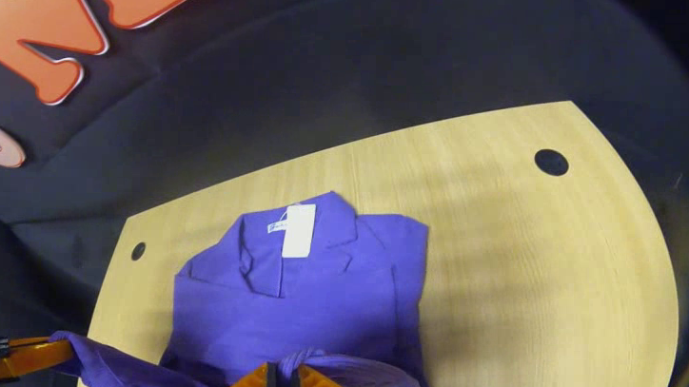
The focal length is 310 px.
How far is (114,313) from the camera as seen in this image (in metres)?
0.467

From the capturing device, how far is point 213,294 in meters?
0.400

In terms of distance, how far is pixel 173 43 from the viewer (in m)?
0.277

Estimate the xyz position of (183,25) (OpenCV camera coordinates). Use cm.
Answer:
(-15.9, -22.7, 25.8)

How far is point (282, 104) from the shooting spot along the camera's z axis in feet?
1.351

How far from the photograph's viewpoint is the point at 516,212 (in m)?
0.354

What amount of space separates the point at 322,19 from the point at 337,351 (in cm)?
41.3

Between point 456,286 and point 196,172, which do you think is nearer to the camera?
point 456,286

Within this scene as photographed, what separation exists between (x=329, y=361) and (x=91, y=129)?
1.690ft

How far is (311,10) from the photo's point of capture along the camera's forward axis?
27.7 centimetres

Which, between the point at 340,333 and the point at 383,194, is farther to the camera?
the point at 383,194

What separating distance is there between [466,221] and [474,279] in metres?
0.088

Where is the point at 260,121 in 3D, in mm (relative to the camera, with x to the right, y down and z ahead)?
(-122, -128, 441)

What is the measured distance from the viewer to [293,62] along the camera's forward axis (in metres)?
0.344

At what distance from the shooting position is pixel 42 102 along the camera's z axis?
26.8 cm

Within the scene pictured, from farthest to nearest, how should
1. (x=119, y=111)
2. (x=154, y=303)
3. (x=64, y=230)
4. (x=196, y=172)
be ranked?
(x=64, y=230), (x=196, y=172), (x=154, y=303), (x=119, y=111)

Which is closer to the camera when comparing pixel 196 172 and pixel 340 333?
pixel 340 333

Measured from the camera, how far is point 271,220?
472mm

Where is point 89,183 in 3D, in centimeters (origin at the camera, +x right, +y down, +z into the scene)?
(-53.8, -5.1, 48.8)

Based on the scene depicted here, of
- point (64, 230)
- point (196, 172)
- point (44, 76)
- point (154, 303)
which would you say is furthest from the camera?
point (64, 230)

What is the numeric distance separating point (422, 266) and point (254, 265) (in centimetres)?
24.4

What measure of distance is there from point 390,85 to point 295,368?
393mm

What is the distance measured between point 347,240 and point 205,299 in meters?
0.240
